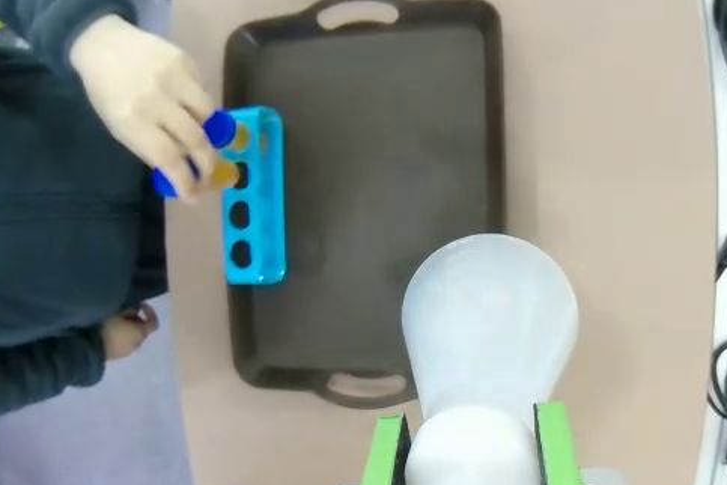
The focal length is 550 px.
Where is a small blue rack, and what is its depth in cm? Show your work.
Location: (255, 208)
Edge pixels: (252, 107), (255, 285)
Size in the image = √((255 - 252)² + (285 - 107)²) = 178 px
Physical size ≈ 17.3 cm
Distance from the camera = focal length × physical size / size in the image = 550 × 17.3 / 178 = 53.5 cm
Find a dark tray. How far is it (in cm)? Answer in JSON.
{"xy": [392, 107], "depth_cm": 52.4}
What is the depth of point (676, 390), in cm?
52.7
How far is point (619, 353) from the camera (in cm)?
53.0
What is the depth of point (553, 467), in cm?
11.9
